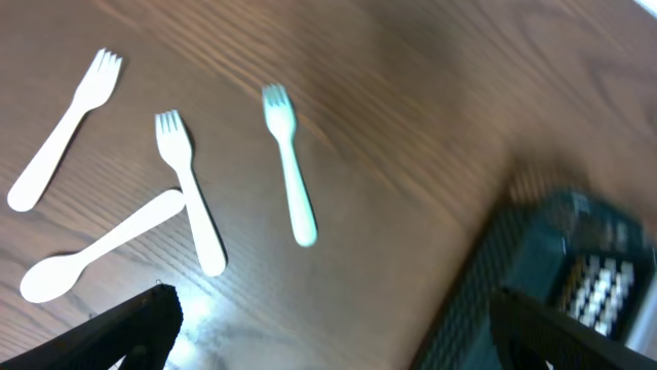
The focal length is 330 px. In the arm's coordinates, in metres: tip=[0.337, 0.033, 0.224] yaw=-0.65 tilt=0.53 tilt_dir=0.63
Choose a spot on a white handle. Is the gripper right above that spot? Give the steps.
White handle: at (28, 188)
Going straight down, the gripper lands at: (289, 230)
Error right in the picture ≈ -0.233 m
Error up in the picture ≈ 0.037 m
Picture right, in the arm's axes = (cos(yaw), sin(yaw)) = (cos(-0.65), sin(-0.65)) = (0.796, -0.605)
Picture up, in the arm's axes = (-sin(yaw), cos(yaw)) = (0.605, 0.796)
Move = error right × picture right + error up × picture up = -0.233 × (0.796, -0.605) + 0.037 × (0.605, 0.796) = (-0.163, 0.170) m
Target = tip + move = (0.337, 0.033) + (-0.163, 0.170) = (0.174, 0.203) m
Distance to move = √((-0.163)² + 0.170²) = 0.236 m
Lined up (within 0.02 m)? 0.236 ≥ 0.02, so no
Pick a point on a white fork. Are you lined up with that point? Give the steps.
White fork: at (94, 87)
Going straight down, the gripper lands at: (289, 230)
Error right in the picture ≈ -0.181 m
Error up in the picture ≈ 0.131 m
Picture right, in the arm's axes = (cos(yaw), sin(yaw)) = (cos(-0.65), sin(-0.65)) = (0.796, -0.605)
Picture up, in the arm's axes = (-sin(yaw), cos(yaw)) = (0.605, 0.796)
Move = error right × picture right + error up × picture up = -0.181 × (0.796, -0.605) + 0.131 × (0.605, 0.796) = (-0.065, 0.214) m
Target = tip + move = (0.337, 0.033) + (-0.065, 0.214) = (0.272, 0.247) m
Distance to move = √((-0.065)² + 0.214²) = 0.224 m
Lined up (within 0.02 m)? 0.224 ≥ 0.02, so no
